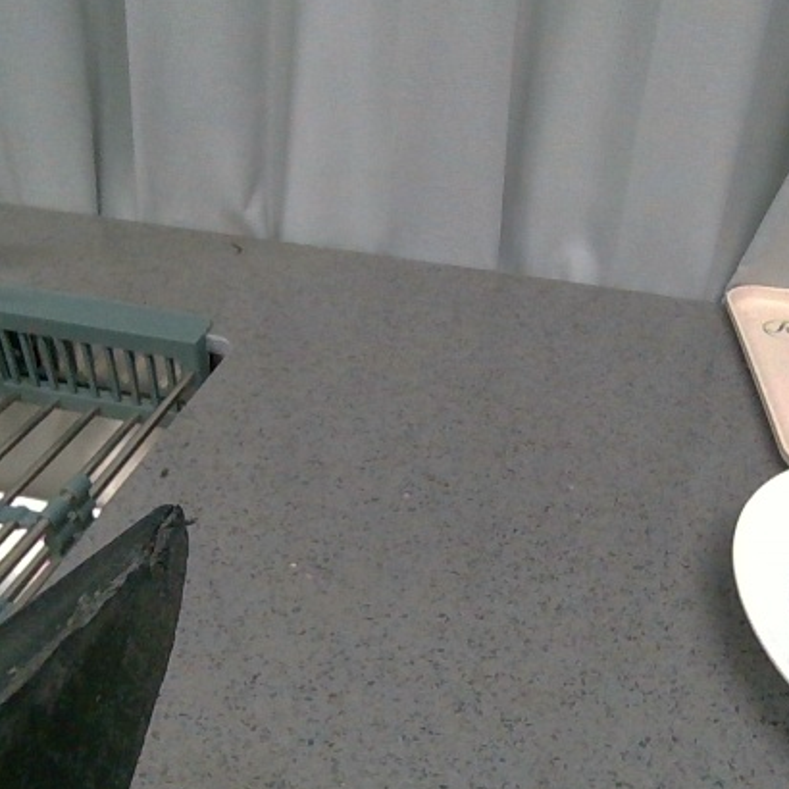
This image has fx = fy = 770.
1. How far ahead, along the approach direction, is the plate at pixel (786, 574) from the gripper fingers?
Approximately 0.205 m
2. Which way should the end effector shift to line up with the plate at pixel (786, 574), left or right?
Right
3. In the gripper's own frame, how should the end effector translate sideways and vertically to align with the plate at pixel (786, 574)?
0.168 m right, 0.202 m down
